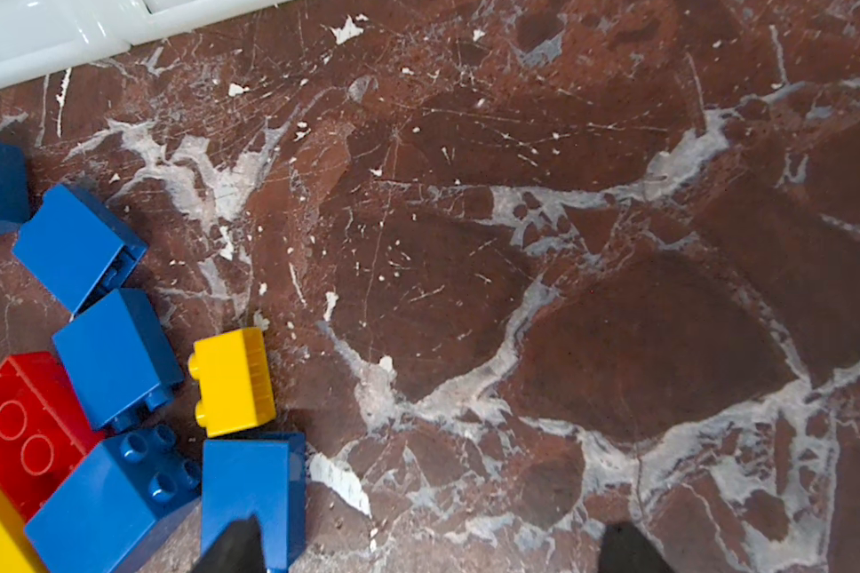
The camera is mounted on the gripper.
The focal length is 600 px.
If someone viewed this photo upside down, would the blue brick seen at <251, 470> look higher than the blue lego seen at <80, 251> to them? Yes
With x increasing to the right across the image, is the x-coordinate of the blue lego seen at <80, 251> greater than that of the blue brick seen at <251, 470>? No
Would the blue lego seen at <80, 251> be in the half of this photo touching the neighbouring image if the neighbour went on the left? Yes
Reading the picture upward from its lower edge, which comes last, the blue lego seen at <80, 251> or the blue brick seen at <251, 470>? The blue lego
